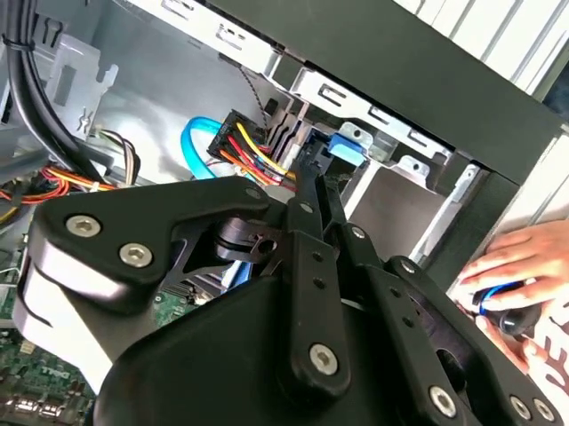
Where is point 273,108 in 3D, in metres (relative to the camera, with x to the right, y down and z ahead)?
(-0.009, -0.090, 0.308)

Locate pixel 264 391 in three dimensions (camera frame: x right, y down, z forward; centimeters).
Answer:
(-0.3, 3.2, 6.1)

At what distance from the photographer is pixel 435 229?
0.596 ft

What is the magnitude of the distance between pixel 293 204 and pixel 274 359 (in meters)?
0.063

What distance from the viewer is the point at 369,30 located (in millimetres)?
138

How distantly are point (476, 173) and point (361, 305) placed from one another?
0.115 m

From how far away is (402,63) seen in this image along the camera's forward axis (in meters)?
0.144

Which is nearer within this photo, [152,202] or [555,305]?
[152,202]

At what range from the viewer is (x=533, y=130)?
161 millimetres

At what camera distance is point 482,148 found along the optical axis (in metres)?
0.161

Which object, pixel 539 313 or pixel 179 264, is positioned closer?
pixel 179 264

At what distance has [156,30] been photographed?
279 millimetres

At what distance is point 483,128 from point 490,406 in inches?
4.85

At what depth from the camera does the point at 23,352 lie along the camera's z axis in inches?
13.28

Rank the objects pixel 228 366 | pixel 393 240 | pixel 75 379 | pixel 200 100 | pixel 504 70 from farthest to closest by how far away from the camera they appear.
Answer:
pixel 75 379 → pixel 504 70 → pixel 200 100 → pixel 393 240 → pixel 228 366

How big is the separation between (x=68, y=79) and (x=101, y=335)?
22.7 centimetres

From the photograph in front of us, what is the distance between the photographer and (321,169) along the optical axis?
17.4 cm

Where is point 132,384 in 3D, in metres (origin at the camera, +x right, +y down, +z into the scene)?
(-0.023, 0.027, 0.053)

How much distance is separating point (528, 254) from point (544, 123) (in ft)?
0.820

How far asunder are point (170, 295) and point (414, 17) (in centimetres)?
30.2

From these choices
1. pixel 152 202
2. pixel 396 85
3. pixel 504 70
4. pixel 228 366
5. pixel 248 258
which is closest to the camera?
pixel 228 366

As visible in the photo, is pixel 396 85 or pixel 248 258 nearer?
pixel 248 258

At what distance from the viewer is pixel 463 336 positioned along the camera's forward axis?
0.093m
